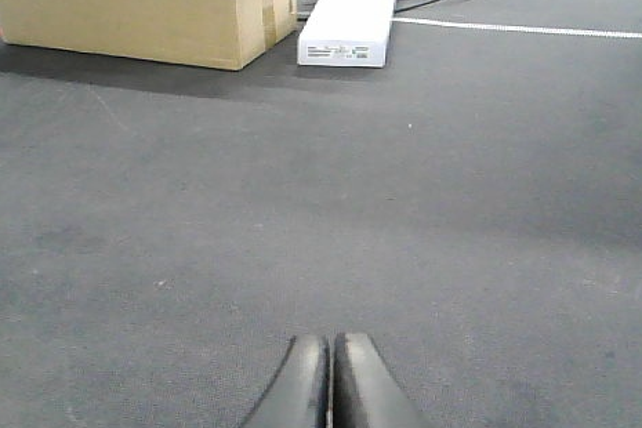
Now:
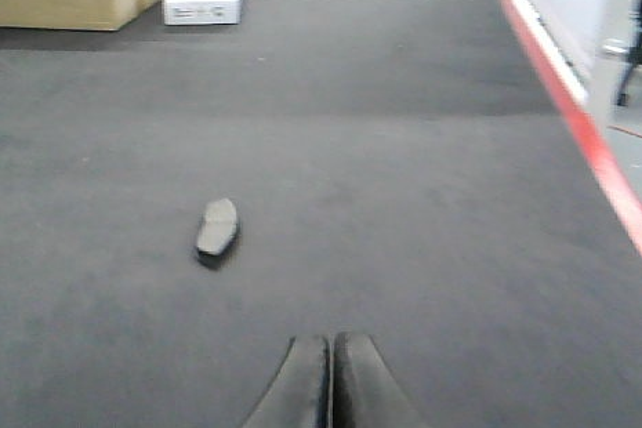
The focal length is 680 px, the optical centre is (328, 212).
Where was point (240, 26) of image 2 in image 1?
[387, 72]
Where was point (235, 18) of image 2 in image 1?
[381, 61]
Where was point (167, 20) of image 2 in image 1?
[301, 58]
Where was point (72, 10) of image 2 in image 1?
[192, 43]
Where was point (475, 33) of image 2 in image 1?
out of view
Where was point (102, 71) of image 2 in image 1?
[213, 129]
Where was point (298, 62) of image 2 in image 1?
[459, 136]
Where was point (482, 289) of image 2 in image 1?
out of view
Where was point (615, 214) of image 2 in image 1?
out of view
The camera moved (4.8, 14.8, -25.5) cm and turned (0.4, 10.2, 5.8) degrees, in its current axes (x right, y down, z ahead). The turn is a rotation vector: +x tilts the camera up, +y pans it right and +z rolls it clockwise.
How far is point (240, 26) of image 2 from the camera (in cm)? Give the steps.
In image 1: (387, 72)
Lens distortion: small
Without the rotation = (387, 72) rotated by (-0.4, -10.2, -5.8) degrees = (252, 78)
Parallax in y = 78 − 26 = 52 px
Pixels from centre = 78 − 212 = -134 px
Depth = (focal length × move down − pixels from centre × move ahead) ÷ parallax = (680 × 14.8 − (-134) × (-25.5)) ÷ 52 = (10064 − 3417) ÷ 52 = 6647 ÷ 52 = 127.8 cm
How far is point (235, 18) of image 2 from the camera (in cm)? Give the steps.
In image 1: (381, 61)
Lens distortion: small
Without the rotation = (381, 61) rotated by (-0.4, -10.2, -5.8) degrees = (244, 67)
Parallax in y = 67 − 18 = 49 px
Pixels from centre = 67 − 212 = -145 px
Depth = (focal length × move down − pixels from centre × move ahead) ÷ parallax = (680 × 14.8 − (-145) × (-25.5)) ÷ 49 = (10064 − 3697.5) ÷ 49 = 6366.5 ÷ 49 = 129.9 cm
